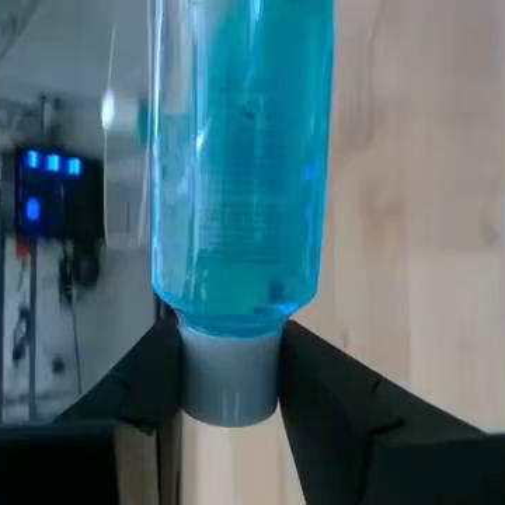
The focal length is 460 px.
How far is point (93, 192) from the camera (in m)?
2.463
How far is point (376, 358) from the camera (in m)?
0.253
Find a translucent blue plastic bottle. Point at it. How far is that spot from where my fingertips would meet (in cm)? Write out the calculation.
Where the fingertips would meet: at (232, 336), depth ≈ 11.0 cm
Translucent blue plastic bottle: at (244, 49), depth ≈ 8.0 cm
Forward = object depth - fingertip depth = 8.0 - 11.0 = -3.0 cm
Right of the fingertips ≈ -0.1 cm
Down from the fingertips ≈ -5.6 cm
Straight-line distance = √(forward² + right² + down²) = √((-3.0)² + (-0.1)² + (-5.6)²) = 6.4 cm
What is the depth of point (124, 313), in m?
2.248
